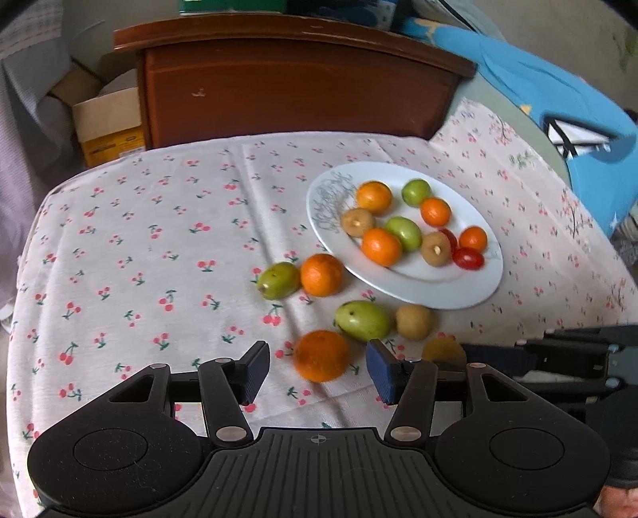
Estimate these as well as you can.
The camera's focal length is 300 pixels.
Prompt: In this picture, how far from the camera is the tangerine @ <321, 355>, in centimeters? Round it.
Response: 17 cm.

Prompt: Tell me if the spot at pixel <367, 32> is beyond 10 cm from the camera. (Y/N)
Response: Y.

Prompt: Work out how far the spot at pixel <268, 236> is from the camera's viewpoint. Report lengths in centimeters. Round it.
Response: 25 cm.

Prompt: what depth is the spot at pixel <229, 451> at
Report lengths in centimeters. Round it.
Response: 5 cm.

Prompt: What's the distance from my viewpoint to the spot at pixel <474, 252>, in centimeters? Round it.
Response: 25 cm.

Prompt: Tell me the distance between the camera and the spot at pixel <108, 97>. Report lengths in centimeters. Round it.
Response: 31 cm.

